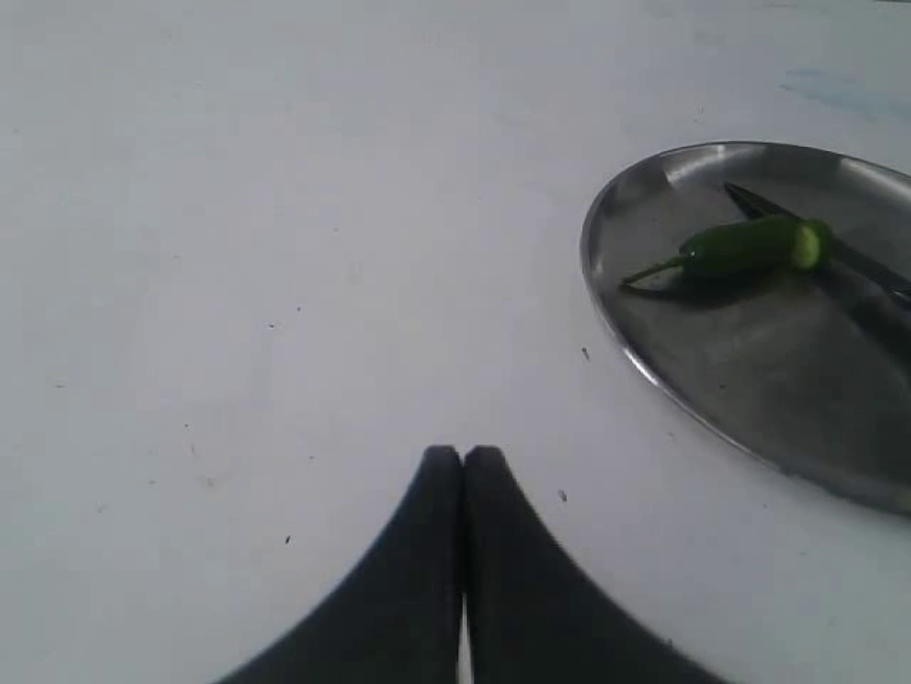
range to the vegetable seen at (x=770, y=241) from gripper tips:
30 cm
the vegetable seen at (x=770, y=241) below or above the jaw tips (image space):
above
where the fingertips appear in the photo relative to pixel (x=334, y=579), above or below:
above
